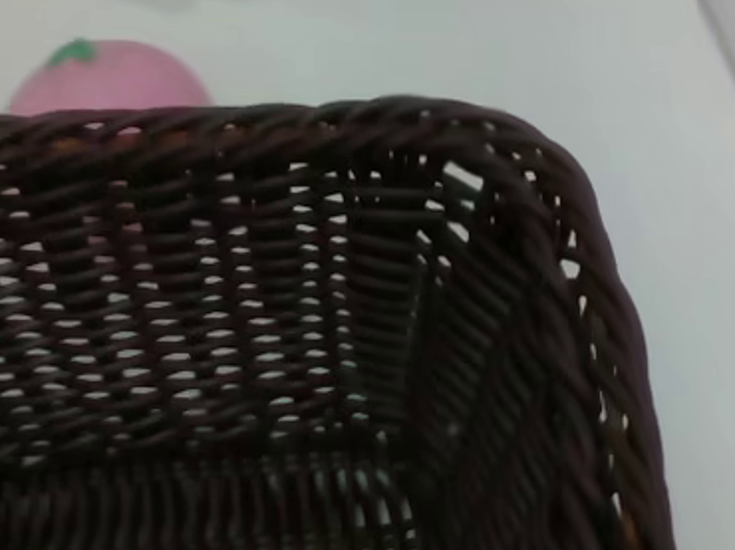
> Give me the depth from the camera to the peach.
463 millimetres
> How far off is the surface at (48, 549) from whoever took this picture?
348 millimetres
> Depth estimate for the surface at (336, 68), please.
492 millimetres
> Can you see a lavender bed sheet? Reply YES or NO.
NO
